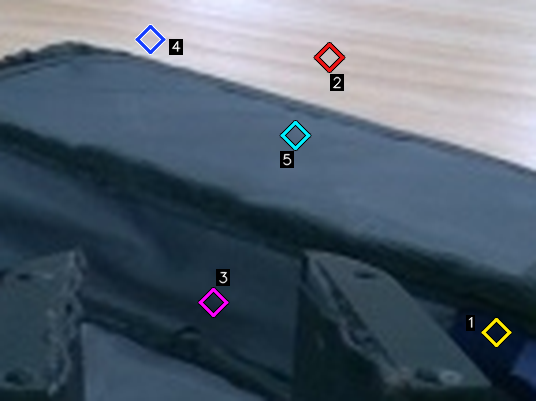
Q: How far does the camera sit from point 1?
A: 6.5 in.
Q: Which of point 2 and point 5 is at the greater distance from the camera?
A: Point 2.
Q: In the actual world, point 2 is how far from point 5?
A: 3.9 in.
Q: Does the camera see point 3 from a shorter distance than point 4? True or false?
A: True.
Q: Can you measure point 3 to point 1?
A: 2.5 in.
